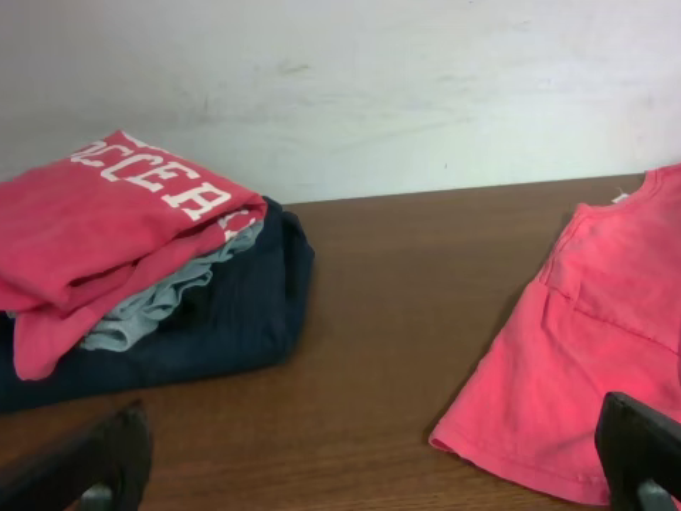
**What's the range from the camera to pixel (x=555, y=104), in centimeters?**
56.8 centimetres.

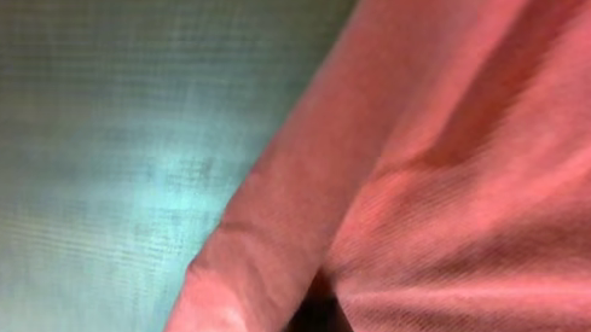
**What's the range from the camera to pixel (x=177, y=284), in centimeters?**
10.9 centimetres.

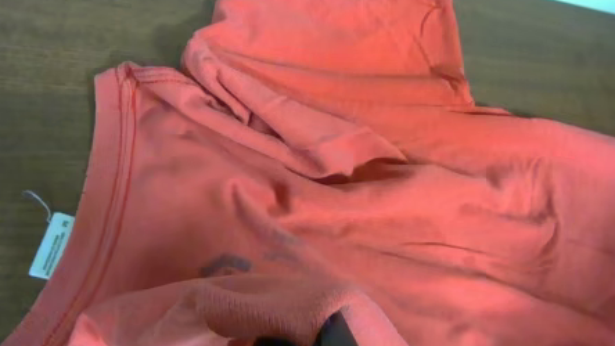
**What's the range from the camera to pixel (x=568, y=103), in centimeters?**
41.8 centimetres.

